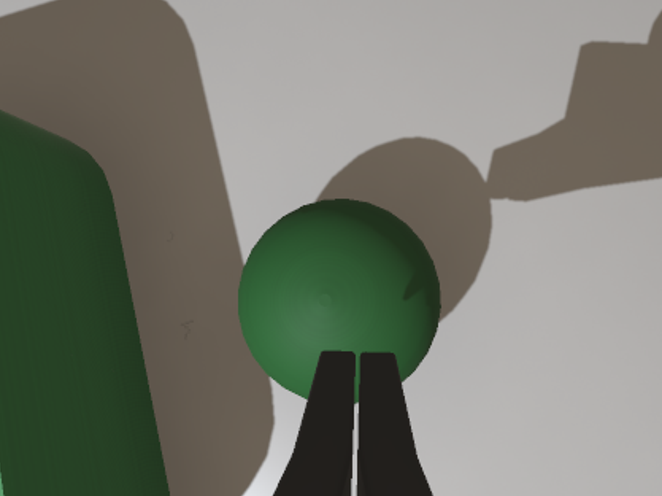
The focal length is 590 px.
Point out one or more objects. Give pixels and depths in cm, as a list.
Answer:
- ball [337,291]: 13.9 cm
- bin [13,355]: 14.1 cm

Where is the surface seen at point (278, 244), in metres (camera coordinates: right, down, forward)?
(-0.013, -0.001, 0.149)

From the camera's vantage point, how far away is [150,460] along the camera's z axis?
191 millimetres

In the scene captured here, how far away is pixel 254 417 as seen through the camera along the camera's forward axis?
197 mm

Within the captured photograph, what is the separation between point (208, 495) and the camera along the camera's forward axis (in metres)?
0.197

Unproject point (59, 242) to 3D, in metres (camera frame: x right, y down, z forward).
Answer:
(-0.077, -0.002, 0.171)

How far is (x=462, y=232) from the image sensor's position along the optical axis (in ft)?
0.629

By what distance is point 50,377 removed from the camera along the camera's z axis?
0.153 meters

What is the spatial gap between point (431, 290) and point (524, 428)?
6.6 centimetres

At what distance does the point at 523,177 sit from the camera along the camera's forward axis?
19.0 centimetres

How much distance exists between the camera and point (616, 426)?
18.1cm

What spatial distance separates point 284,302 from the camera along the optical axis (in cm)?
14.2

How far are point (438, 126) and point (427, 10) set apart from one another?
0.138 feet
